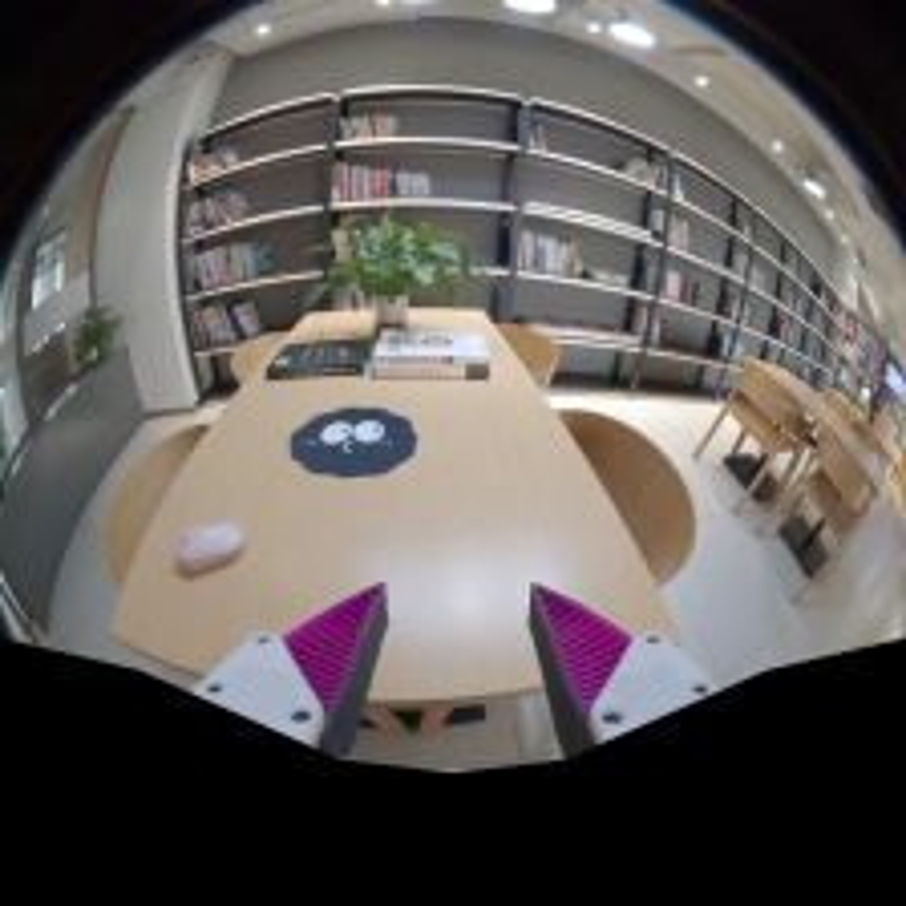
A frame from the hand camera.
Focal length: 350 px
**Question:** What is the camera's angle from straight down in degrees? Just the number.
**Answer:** 53

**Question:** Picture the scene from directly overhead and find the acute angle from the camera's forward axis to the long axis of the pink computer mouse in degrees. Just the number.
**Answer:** 51

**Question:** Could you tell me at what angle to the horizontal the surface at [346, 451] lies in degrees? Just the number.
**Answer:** 1

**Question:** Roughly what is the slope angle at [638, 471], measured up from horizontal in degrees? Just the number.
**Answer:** 69

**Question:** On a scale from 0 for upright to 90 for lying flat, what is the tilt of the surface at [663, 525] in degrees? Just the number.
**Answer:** 21

